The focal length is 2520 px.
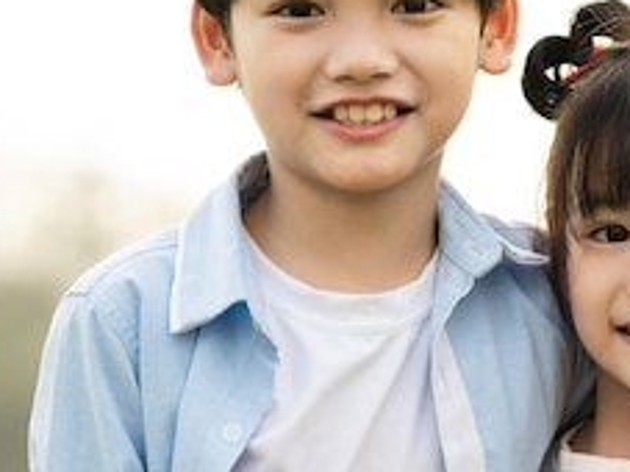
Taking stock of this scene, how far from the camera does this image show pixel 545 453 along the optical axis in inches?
115

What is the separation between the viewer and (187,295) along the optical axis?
2.81 m

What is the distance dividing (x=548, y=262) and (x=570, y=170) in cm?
15

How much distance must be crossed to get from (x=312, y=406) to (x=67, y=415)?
0.28 meters

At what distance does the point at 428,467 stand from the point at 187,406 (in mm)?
288

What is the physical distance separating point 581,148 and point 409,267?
255 millimetres

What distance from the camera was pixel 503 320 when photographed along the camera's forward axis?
294 cm

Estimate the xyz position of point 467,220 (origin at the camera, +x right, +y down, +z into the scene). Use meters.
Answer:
(0.18, -0.02, 2.98)

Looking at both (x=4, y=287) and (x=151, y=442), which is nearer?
(x=151, y=442)

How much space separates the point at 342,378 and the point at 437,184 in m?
0.28

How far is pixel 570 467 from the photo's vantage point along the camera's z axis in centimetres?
290

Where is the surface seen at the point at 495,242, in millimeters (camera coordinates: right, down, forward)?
(211, 8, 2942)

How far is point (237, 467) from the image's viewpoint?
281 centimetres

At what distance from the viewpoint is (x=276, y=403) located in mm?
2827

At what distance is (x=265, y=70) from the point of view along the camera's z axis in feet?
9.21

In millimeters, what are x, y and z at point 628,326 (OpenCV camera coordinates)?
(348, 100, 2791)

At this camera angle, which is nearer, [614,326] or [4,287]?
[614,326]

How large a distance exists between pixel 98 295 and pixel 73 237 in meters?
23.6

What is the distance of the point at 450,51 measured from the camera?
2826 millimetres

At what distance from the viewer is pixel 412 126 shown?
9.28 ft

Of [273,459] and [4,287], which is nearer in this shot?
[273,459]
